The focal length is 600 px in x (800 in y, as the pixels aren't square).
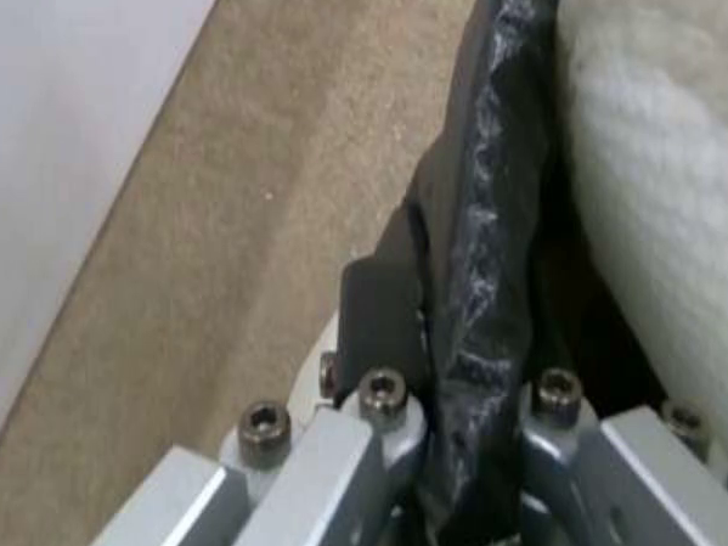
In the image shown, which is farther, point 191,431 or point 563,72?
point 191,431

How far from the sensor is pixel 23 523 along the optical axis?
438 mm

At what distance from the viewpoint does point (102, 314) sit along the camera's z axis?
49.4cm

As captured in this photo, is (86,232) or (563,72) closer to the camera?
(563,72)

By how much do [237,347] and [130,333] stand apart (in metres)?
0.09

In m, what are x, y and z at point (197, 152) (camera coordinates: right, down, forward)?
(-0.154, -0.084, 0.552)

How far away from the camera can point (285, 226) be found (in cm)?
53.7

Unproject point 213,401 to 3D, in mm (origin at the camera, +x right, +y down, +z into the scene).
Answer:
(-120, 76, 481)

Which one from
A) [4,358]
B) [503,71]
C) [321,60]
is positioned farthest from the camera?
[321,60]

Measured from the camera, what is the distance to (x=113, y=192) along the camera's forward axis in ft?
1.67

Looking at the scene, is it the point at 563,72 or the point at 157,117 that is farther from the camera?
the point at 157,117

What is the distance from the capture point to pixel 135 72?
0.49 metres

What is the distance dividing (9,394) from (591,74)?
1.499ft

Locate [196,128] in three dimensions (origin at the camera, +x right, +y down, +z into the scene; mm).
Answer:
(-158, -102, 561)

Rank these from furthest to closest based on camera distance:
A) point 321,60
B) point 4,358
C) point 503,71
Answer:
point 321,60
point 4,358
point 503,71

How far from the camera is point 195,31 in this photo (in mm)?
569

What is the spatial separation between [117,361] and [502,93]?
1.427ft

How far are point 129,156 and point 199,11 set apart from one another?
13.3 cm

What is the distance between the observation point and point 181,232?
20.66 inches

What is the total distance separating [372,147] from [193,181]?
0.17 meters

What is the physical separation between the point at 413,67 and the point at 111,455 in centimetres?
38.9

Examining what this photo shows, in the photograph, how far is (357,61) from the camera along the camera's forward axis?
0.61 metres

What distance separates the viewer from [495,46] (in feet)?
0.40
